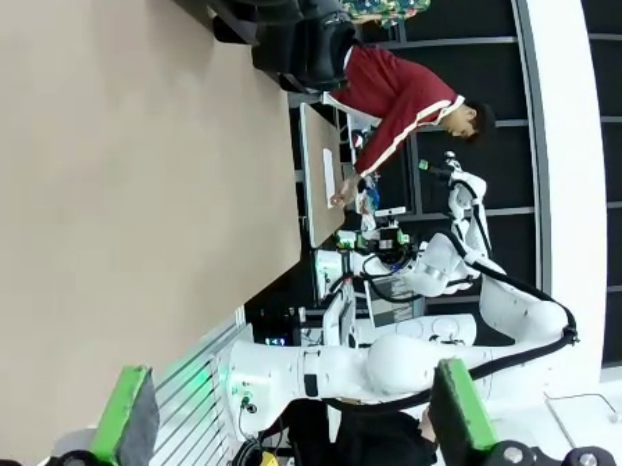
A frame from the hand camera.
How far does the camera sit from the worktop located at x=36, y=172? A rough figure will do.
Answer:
0.31 metres.
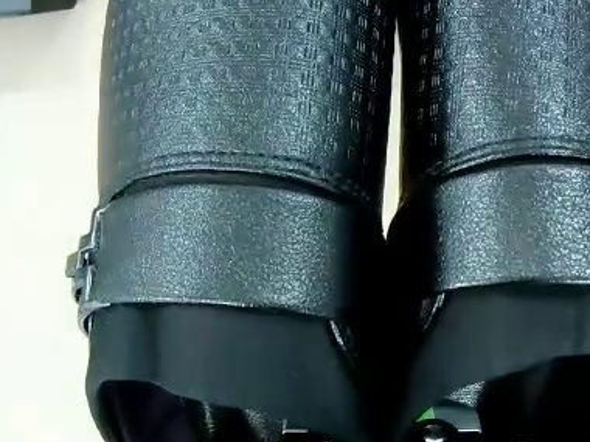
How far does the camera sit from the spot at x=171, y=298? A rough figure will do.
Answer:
0.10 metres.
